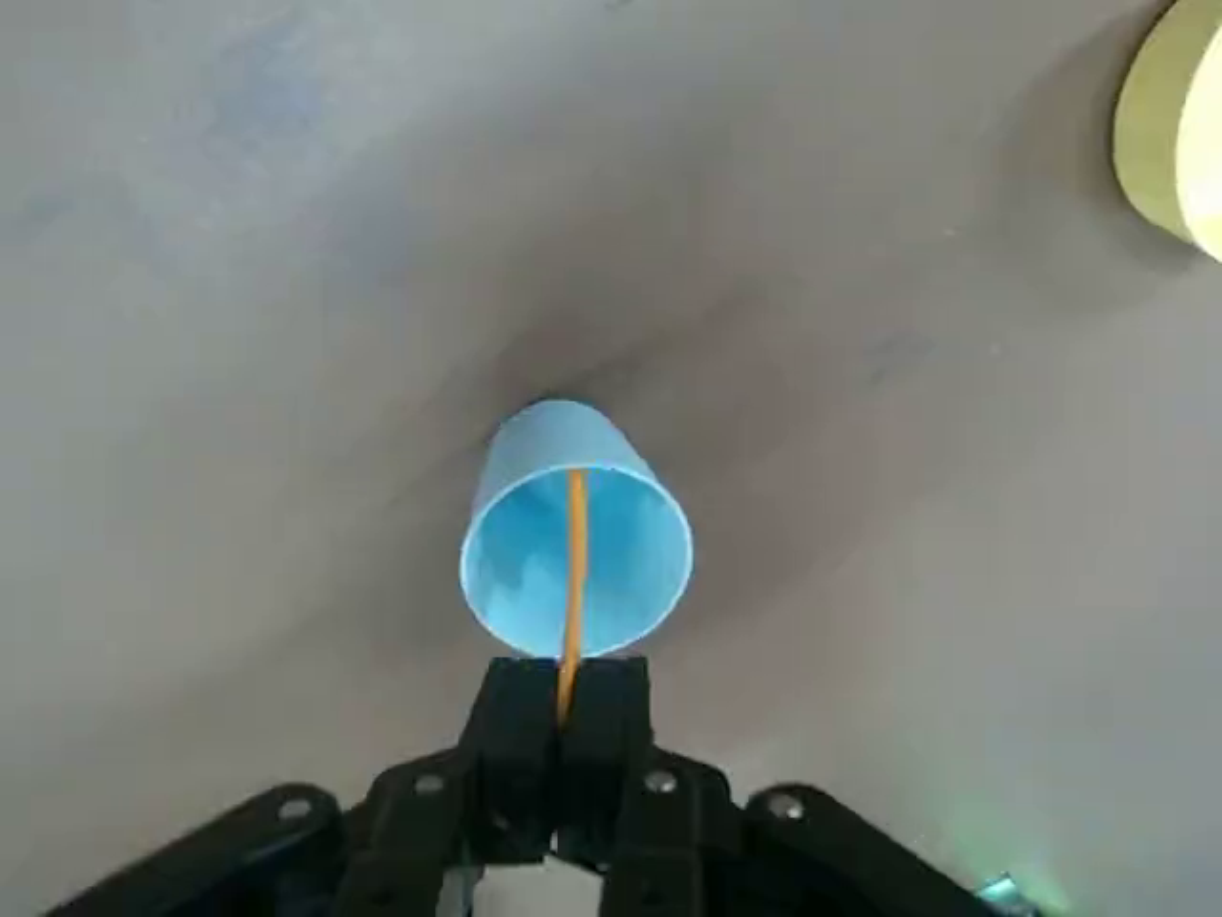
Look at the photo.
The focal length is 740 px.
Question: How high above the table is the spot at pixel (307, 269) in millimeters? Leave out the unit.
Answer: 0

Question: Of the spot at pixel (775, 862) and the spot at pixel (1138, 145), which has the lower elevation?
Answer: spot at pixel (1138, 145)

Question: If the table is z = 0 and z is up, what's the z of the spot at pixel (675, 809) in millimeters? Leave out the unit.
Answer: 219

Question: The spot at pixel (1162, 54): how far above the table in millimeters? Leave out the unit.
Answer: 19

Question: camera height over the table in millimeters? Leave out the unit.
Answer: 282

